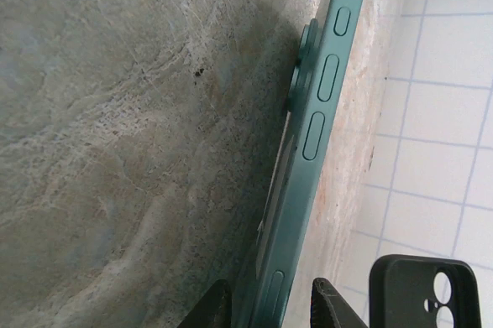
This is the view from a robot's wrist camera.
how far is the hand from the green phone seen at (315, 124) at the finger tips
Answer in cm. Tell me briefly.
Measured from the fingertips, the green phone seen at (315, 124) is 5.1 centimetres away.
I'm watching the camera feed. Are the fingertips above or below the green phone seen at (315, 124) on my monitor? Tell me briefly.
In the 2D image, the fingertips are below the green phone seen at (315, 124).
